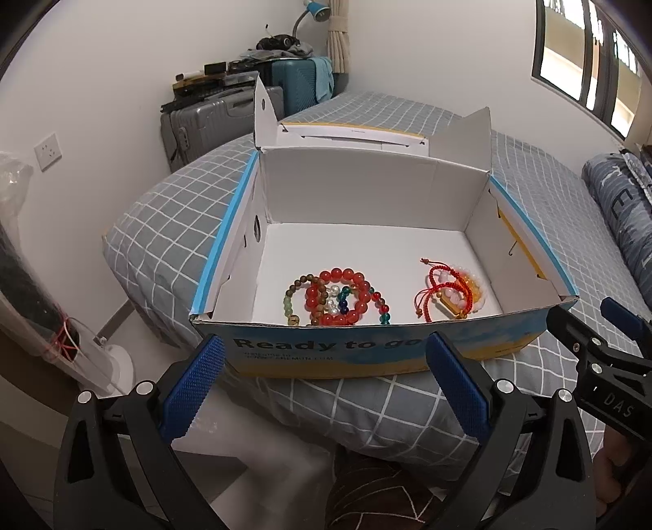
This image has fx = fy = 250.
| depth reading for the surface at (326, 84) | 38.8 inches |
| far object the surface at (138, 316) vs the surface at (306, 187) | the surface at (138, 316) |
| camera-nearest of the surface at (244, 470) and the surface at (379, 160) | the surface at (379, 160) |
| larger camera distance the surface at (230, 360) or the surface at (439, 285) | the surface at (439, 285) |
